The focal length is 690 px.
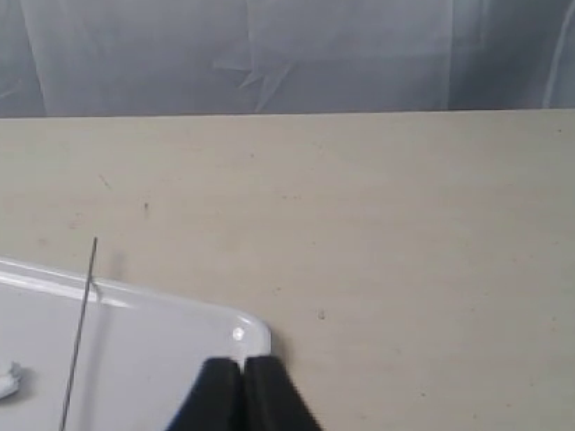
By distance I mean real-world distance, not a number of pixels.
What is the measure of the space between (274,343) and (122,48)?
0.474 metres

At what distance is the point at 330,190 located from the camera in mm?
548

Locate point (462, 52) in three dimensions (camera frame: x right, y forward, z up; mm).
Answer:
(186, 751, 174)

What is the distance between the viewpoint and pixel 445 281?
44.6 cm

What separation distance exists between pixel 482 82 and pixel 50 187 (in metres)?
0.475

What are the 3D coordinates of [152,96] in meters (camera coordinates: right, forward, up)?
(-0.154, 0.780, 0.136)

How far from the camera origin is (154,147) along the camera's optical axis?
614mm

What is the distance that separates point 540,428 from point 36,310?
0.288 metres

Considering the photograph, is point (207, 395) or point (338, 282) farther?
point (338, 282)

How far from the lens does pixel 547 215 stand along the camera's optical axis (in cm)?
51.6

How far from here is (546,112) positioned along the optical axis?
0.675 m

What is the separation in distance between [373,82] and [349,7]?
0.087 m

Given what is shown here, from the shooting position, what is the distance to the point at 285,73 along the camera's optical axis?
76.1 centimetres

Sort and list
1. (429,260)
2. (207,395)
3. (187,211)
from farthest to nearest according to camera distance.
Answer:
(187,211)
(429,260)
(207,395)

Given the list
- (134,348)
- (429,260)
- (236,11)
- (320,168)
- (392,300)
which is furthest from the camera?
(236,11)

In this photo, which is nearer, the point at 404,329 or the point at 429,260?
the point at 404,329

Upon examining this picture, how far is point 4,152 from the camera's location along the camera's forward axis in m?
0.605

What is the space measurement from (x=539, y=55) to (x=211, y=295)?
502mm

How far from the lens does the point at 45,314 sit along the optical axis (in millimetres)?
409

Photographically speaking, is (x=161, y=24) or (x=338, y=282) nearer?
(x=338, y=282)

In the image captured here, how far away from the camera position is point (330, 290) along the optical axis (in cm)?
43.7

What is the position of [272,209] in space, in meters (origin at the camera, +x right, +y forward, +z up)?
(-0.011, 0.521, 0.004)

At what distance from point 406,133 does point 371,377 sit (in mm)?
316
